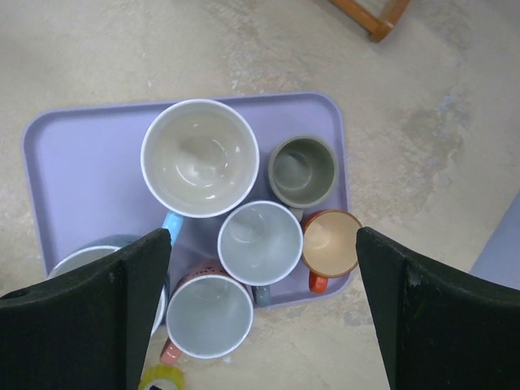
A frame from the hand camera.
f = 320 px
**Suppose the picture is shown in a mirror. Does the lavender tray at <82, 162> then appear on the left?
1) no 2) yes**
1

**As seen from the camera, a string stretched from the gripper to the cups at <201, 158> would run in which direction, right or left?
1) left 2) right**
1

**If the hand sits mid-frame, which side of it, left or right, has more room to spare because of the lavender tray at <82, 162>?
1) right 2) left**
1

